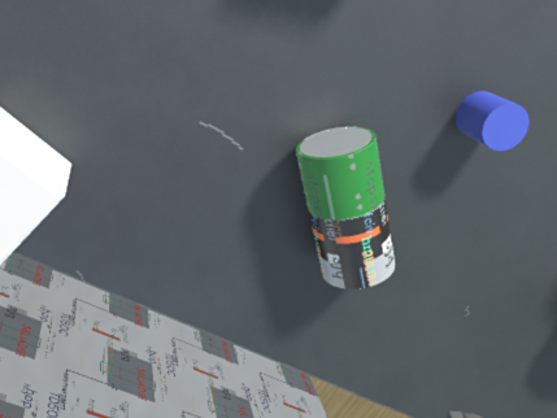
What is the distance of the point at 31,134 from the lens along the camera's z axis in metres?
0.188

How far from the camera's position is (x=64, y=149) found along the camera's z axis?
19.5 cm

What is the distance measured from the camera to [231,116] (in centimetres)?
20.5

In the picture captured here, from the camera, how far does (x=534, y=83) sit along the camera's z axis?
0.227m

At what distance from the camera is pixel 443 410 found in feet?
0.930

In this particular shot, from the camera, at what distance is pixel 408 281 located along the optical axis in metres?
0.250

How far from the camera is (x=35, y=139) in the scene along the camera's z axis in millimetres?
188

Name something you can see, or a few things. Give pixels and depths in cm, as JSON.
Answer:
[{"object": "cap", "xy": [492, 120], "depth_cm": 20.8}, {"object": "battery", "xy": [347, 207], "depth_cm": 20.0}]

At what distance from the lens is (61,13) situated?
0.179 meters
